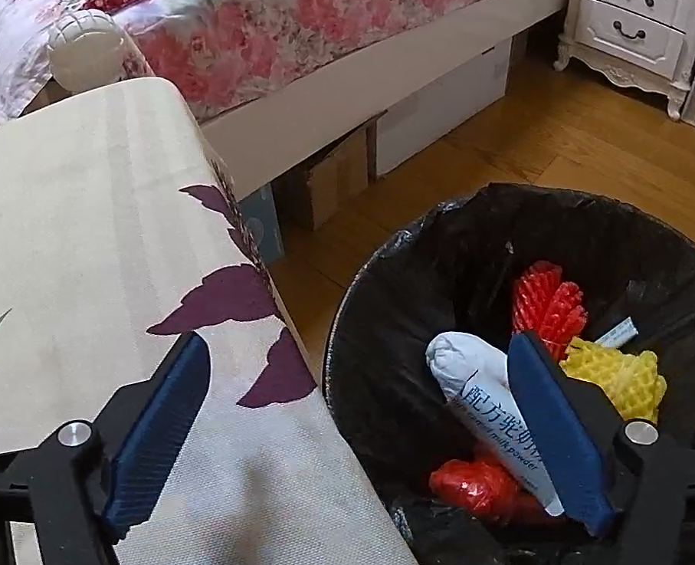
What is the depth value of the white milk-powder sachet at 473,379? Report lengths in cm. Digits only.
26.7
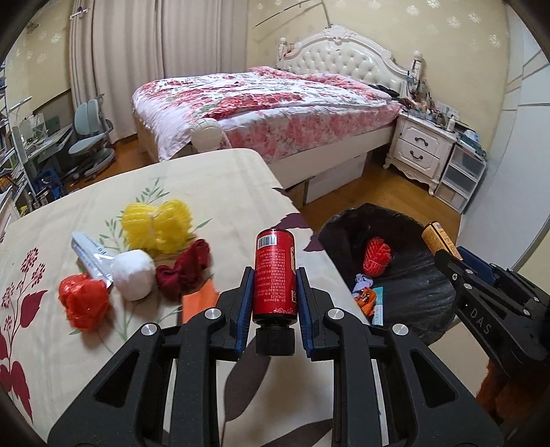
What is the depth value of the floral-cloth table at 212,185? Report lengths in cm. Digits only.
29.0
